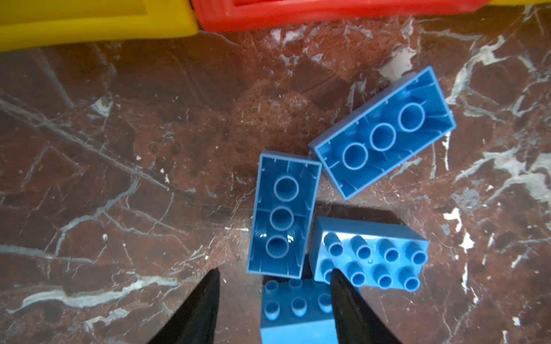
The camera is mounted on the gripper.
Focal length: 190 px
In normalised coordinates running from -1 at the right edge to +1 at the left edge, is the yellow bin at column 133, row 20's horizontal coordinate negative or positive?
positive
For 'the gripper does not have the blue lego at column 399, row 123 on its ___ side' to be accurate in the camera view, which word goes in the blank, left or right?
left
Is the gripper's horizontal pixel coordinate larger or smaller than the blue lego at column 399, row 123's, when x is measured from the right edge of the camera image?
larger
